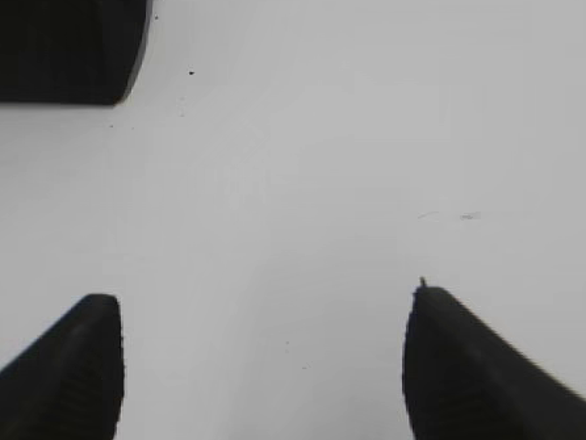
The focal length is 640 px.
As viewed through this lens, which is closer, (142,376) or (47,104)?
(142,376)

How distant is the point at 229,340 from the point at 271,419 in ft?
0.153

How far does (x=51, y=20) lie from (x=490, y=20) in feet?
1.050

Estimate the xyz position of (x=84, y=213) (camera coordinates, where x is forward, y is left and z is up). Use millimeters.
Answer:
(383, 125, 4)

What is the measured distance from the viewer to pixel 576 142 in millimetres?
428

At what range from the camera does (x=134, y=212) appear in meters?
0.384

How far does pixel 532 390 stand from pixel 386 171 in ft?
1.073

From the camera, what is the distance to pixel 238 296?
0.353 metres

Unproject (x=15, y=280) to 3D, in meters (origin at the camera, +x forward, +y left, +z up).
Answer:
(0.357, 0.155, -0.034)

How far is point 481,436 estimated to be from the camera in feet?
0.293

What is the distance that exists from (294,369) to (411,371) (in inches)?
8.59

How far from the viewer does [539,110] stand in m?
0.443

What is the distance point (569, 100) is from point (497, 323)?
18.9 centimetres

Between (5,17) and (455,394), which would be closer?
(455,394)

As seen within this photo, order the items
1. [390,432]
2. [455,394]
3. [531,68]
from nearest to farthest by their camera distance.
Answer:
[455,394] → [390,432] → [531,68]

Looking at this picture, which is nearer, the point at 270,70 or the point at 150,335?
the point at 150,335

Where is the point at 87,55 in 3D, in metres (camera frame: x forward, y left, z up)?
(0.403, 0.130, 0.104)

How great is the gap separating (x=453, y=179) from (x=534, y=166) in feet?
0.176

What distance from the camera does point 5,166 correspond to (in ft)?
1.321

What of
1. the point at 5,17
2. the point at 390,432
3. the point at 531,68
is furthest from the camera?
the point at 531,68

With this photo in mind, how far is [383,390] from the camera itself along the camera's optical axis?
1.067 feet

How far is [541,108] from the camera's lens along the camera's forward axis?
0.445 metres

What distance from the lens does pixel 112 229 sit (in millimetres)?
377
